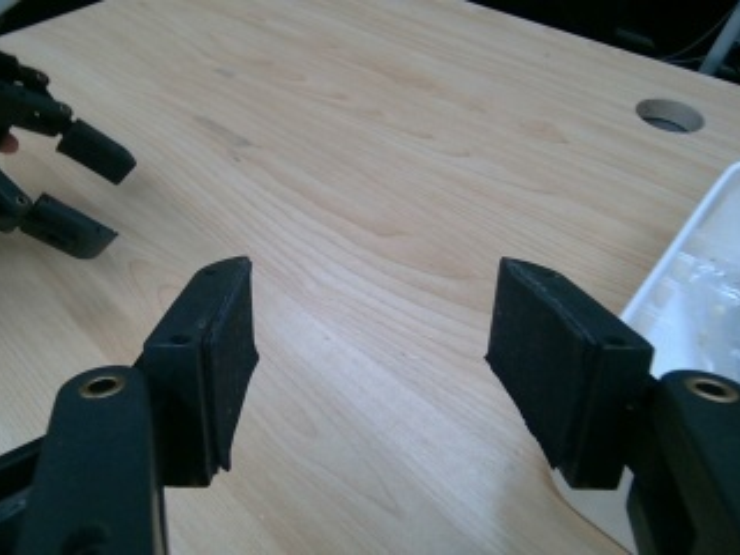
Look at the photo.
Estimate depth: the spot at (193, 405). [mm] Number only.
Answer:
71
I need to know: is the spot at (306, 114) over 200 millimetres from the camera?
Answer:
Yes
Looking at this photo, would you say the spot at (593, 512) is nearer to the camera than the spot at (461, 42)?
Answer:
Yes
